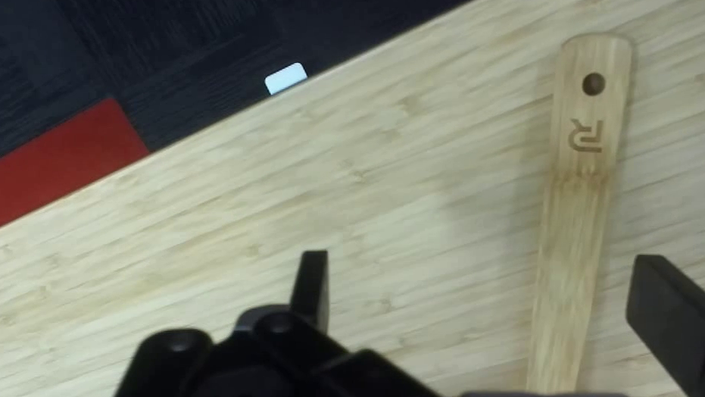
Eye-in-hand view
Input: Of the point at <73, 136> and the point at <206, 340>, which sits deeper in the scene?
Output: the point at <73, 136>
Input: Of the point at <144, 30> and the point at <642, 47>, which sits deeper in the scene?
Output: the point at <144, 30>
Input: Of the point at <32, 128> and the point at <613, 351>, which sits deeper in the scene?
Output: the point at <32, 128>
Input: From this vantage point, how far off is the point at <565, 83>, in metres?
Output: about 0.198 metres
